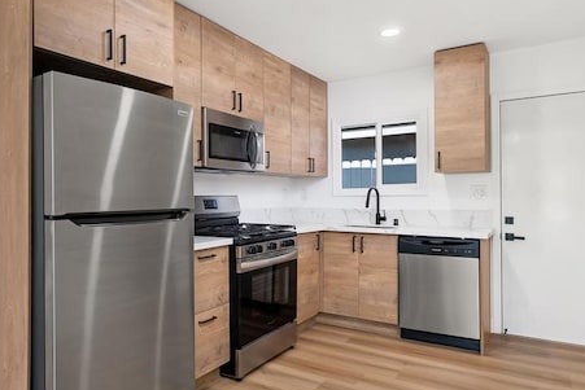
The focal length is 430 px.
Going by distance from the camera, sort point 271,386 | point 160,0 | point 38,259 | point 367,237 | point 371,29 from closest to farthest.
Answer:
point 38,259 → point 160,0 → point 271,386 → point 371,29 → point 367,237

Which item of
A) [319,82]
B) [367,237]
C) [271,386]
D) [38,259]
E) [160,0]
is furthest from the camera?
[319,82]

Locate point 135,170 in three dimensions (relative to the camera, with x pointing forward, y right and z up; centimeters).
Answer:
(185, -69, 11)

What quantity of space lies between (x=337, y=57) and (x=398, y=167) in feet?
4.02

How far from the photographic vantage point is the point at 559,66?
3.65 meters

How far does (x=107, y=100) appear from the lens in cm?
174

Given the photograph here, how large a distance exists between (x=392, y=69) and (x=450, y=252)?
1.86m

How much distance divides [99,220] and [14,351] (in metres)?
0.61

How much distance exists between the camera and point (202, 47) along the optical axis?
2.92m

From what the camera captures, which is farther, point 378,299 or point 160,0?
point 378,299

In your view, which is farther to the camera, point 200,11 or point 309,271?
point 309,271

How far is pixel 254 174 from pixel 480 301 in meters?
2.14

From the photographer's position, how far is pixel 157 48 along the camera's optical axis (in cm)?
223

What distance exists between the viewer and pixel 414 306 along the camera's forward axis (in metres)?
3.57

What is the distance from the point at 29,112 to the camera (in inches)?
63.4

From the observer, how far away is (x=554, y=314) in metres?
3.66

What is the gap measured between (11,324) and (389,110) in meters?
3.64

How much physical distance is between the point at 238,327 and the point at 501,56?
10.2ft

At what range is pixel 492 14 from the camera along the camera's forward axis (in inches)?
119

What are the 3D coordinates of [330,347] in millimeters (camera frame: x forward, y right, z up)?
(3413, 286, -1195)

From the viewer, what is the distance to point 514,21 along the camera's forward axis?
10.3 ft

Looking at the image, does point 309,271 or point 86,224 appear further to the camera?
point 309,271

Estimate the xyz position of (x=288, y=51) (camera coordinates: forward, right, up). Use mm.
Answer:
(3671, -40, 1213)
